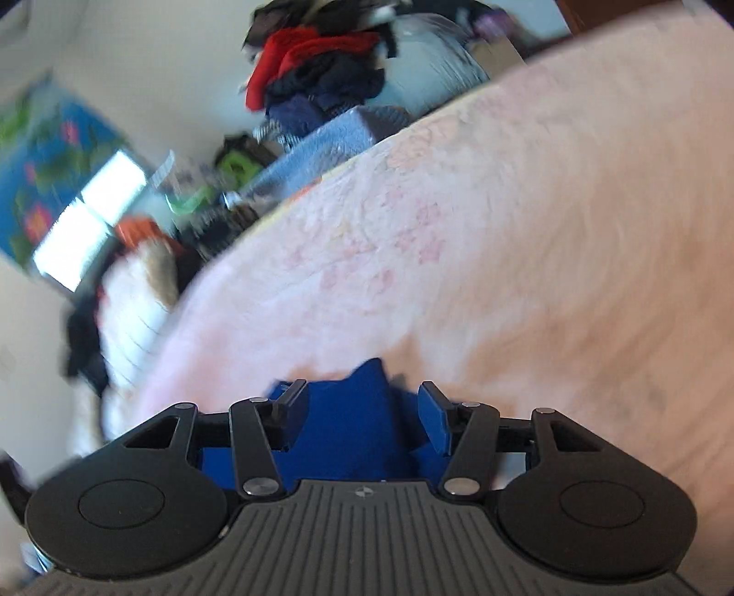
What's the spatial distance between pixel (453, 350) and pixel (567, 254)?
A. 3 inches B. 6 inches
A
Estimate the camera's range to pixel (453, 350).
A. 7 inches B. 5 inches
A
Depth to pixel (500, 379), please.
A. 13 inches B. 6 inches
B
